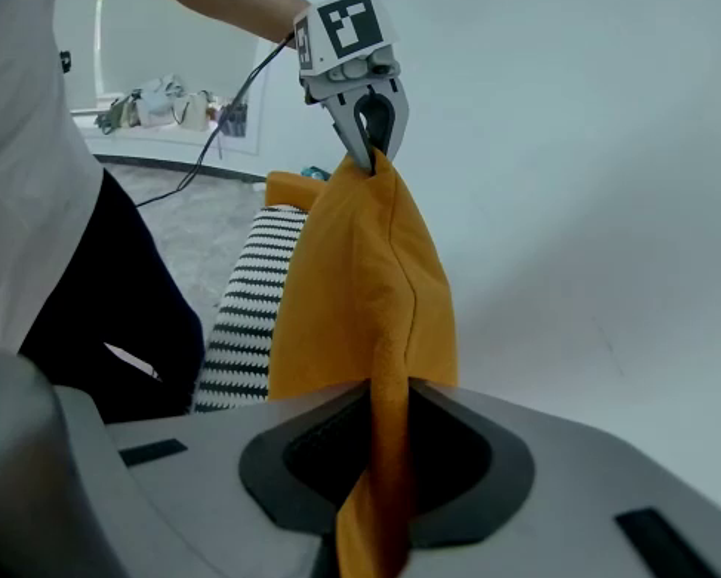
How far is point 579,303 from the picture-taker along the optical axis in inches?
10.27

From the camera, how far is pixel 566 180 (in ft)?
0.922

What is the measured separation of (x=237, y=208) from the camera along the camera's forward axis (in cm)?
156.7

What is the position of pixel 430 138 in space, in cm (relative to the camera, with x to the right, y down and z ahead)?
(30.8, -70.3, 86.9)

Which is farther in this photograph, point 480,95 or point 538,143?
point 480,95

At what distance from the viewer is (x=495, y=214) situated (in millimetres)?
471

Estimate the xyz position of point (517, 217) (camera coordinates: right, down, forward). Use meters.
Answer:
(0.345, -0.156, 0.402)

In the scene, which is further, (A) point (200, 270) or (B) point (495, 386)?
(A) point (200, 270)

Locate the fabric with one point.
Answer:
[364,298]

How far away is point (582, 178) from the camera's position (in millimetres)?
248

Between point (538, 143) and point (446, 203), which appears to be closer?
point (538, 143)

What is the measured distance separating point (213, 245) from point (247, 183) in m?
0.737

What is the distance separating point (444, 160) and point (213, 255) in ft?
4.550

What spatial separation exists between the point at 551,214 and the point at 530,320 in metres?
0.215

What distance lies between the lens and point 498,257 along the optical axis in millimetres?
455

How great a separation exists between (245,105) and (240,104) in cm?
3.7

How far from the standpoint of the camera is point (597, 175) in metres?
0.219

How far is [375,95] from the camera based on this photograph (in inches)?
7.76
